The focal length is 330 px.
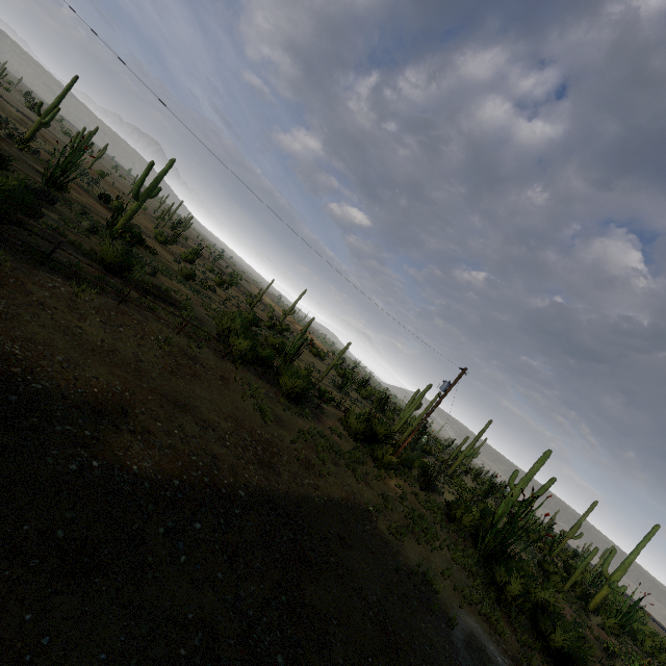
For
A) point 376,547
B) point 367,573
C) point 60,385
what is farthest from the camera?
point 376,547

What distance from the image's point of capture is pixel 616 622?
27812 millimetres

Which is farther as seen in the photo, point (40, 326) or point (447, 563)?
point (447, 563)

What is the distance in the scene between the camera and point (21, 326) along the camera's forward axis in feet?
24.0

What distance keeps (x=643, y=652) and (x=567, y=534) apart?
20736 millimetres

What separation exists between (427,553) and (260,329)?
109ft

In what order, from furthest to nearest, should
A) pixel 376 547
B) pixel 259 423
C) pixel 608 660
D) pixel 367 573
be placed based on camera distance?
1. pixel 608 660
2. pixel 259 423
3. pixel 376 547
4. pixel 367 573

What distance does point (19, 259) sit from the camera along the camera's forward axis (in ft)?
34.0

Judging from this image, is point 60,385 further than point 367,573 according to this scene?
No

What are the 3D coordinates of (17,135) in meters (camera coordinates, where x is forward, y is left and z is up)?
(41.03, 38.92, 24.30)

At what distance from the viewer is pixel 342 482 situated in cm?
1399

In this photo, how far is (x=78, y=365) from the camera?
755 centimetres

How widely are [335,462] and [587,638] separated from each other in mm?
20600

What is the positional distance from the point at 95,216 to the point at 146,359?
2910 centimetres

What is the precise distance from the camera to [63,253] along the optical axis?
1378 cm

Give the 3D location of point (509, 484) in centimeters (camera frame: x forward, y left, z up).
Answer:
(2138, -1132, -972)

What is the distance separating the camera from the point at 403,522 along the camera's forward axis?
49.6 ft

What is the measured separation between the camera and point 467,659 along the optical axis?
906cm

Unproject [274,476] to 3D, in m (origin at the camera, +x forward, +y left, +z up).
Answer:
(10.05, 1.77, -4.32)

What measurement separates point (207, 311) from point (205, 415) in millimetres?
18743

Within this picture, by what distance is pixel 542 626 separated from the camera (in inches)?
539

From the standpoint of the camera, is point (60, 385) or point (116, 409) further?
point (116, 409)

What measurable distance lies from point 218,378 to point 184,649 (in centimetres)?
1015
